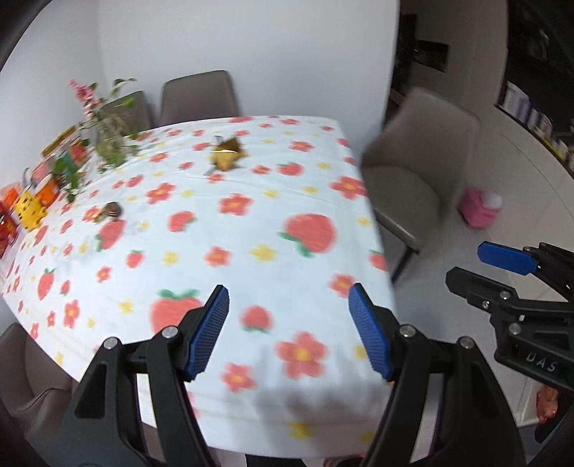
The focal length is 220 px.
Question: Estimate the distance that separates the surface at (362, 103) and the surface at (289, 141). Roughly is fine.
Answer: 81 centimeters

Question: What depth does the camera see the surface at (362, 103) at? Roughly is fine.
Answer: 101 centimeters

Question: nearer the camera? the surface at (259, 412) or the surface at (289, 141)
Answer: the surface at (259, 412)

